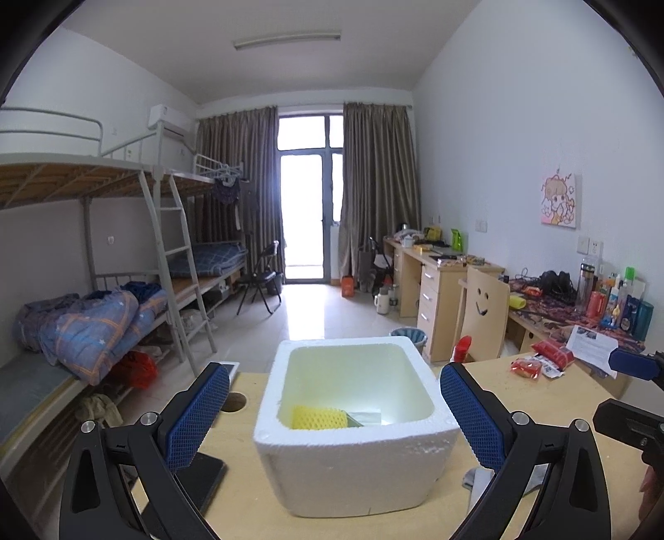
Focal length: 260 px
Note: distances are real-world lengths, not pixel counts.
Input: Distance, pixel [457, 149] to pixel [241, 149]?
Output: 288 cm.
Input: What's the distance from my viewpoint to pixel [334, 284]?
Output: 384 cm.
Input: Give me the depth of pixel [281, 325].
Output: 249 cm.
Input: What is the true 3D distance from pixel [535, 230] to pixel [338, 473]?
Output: 170 cm.
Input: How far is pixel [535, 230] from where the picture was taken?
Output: 120 cm.
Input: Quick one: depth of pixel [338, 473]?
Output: 18 cm.
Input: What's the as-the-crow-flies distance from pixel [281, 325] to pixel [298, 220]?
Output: 182 cm.
